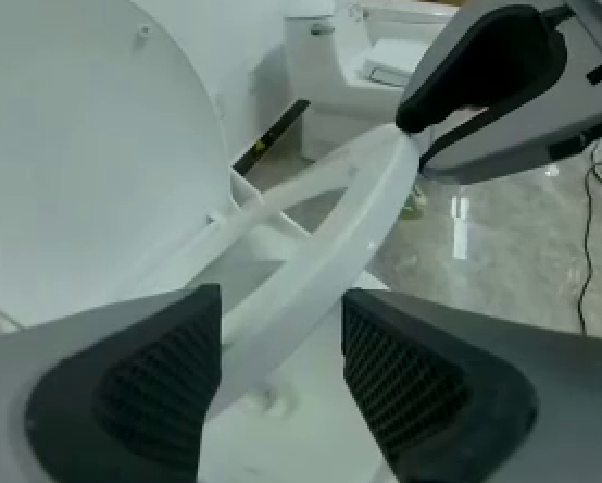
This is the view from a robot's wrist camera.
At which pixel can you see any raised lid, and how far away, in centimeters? column 61, row 146, 29.6 cm
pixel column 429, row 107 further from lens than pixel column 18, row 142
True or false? false
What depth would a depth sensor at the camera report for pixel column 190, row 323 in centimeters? 8.3 cm
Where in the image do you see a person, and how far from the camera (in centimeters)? not found
